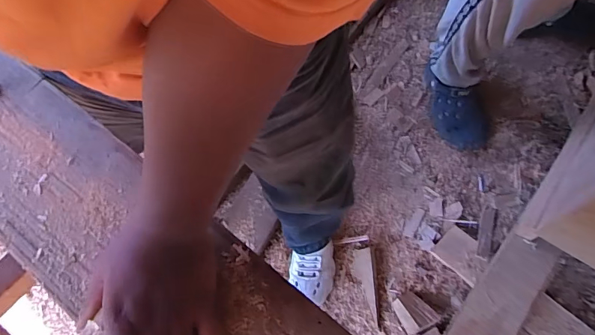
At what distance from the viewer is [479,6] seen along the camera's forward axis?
2.733 ft

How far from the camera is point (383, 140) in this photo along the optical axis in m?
1.240

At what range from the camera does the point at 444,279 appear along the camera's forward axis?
1115mm

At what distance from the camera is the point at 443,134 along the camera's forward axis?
1.216 meters

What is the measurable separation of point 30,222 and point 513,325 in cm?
102.0

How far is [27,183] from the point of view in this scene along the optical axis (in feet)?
1.465

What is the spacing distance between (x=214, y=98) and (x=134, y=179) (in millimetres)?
238

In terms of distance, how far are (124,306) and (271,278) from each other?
132 millimetres

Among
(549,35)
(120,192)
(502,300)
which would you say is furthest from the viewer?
(549,35)

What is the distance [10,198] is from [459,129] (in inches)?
41.43

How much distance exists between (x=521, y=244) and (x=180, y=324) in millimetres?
982

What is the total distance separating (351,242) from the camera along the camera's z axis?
115.9 centimetres

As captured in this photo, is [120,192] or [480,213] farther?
[480,213]

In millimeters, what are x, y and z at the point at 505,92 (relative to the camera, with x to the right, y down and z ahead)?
(595, -214, 1260)

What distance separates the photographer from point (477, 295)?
1067 mm

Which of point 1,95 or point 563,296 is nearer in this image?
point 1,95

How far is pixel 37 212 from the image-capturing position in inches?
17.11

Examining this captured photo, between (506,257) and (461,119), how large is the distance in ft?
1.231

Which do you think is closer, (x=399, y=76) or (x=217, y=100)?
(x=217, y=100)

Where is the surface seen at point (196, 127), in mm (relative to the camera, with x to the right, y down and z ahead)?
(-61, -24, 261)

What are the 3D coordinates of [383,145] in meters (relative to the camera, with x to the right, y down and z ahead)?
(0.243, -0.063, 1.234)

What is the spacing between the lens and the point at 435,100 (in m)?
1.218

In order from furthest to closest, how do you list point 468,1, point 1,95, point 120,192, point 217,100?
1. point 468,1
2. point 1,95
3. point 120,192
4. point 217,100
